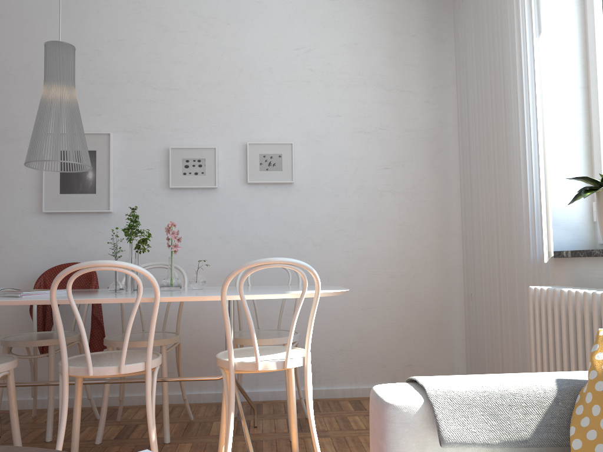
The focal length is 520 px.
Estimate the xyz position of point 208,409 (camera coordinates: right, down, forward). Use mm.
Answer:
(-577, 1085, 3250)

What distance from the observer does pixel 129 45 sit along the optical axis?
3.51 m

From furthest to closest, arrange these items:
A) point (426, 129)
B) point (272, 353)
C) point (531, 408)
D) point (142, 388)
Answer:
point (426, 129)
point (142, 388)
point (272, 353)
point (531, 408)

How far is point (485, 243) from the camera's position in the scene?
10.1 ft

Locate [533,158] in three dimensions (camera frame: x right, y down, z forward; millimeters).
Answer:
(1113, -367, 2501)

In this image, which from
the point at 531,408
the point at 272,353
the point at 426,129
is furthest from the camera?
the point at 426,129

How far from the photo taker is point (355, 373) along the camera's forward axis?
3.51m

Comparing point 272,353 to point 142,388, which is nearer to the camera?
point 272,353

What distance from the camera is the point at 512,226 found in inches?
108

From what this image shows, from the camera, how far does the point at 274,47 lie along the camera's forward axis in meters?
3.59

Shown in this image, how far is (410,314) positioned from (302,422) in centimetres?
108

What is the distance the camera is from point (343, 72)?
362cm

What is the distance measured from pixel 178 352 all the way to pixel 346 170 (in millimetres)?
1620

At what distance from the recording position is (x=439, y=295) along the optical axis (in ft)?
11.7

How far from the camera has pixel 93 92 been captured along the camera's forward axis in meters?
3.48

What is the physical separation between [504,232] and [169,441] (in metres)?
2.07

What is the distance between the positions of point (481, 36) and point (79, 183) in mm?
2665

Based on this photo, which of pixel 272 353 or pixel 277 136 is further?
pixel 277 136

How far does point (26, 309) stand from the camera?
3.37 meters

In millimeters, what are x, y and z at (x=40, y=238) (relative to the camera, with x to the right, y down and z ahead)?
(-1697, 19, 3401)

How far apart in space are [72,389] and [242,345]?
1248 mm

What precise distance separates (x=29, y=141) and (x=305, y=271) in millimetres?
2009

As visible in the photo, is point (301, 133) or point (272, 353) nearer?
point (272, 353)
